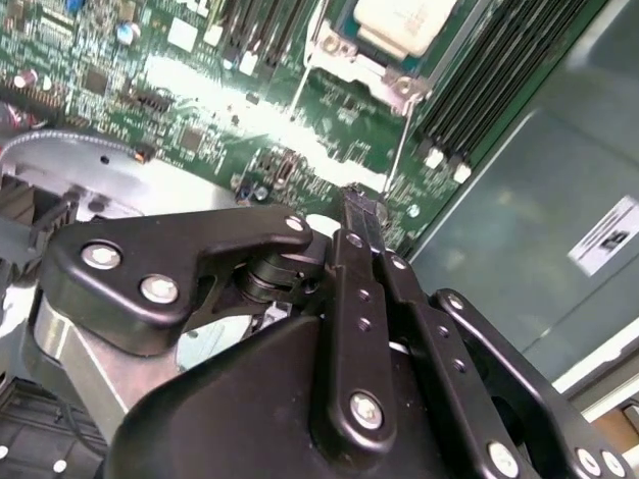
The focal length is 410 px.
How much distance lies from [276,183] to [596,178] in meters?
0.162

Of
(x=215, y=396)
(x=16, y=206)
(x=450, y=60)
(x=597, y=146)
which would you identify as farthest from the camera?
(x=450, y=60)

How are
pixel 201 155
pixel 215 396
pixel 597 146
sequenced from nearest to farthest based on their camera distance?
pixel 215 396 < pixel 597 146 < pixel 201 155

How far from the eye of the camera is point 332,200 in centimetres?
26.5

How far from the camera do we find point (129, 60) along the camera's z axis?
21.7cm

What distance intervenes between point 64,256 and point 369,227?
0.330 feet

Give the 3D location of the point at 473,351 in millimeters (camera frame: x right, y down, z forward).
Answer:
(43, 31, 113)

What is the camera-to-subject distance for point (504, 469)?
65mm

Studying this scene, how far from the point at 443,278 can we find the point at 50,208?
222mm

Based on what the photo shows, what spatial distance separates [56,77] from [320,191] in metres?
0.163

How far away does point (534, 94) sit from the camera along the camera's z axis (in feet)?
0.746

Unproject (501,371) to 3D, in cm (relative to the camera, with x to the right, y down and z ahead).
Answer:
(4.8, 3.5, 10.6)

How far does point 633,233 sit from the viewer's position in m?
0.144

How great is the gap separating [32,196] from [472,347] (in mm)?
221

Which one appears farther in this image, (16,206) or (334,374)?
(16,206)

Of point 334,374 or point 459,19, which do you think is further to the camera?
point 459,19

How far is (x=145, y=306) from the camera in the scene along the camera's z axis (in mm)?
68

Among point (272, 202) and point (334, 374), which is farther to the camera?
point (272, 202)

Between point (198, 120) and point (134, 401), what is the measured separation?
200mm

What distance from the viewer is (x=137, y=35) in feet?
0.689

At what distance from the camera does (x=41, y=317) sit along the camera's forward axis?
0.074 metres

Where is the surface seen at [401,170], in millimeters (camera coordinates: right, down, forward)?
(51, -43, 253)

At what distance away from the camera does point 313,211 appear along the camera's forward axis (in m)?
0.269
